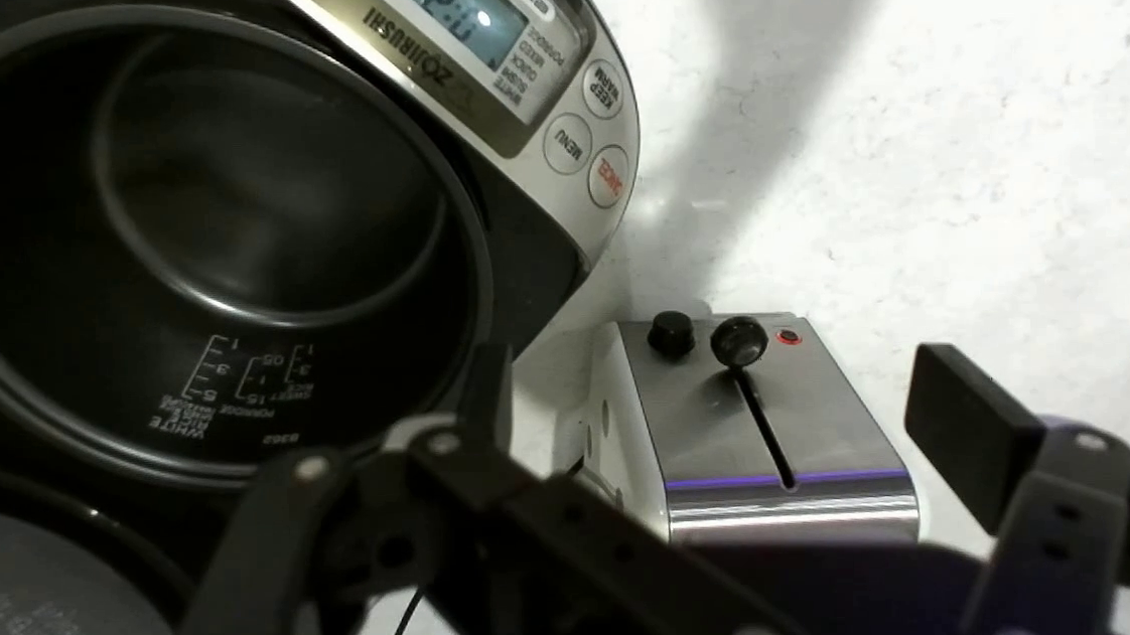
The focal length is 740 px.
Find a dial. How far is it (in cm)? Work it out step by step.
Pixel: (670, 334)
Endpoints: (671, 311), (671, 360)
Size in pixels = 360 - 311 = 49 px
Physical size: about 3.0 cm
Distance = focal length * physical size / size in pixels = 740 * 3.0 / 49 = 45.3 cm
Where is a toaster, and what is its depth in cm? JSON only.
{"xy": [692, 423], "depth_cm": 39.8}
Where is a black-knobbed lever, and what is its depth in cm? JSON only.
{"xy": [740, 340], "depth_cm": 41.7}
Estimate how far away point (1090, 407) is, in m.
0.60
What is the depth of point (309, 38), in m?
0.22
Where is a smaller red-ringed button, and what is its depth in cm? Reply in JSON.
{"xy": [788, 337], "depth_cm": 46.3}
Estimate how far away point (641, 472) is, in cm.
37.3
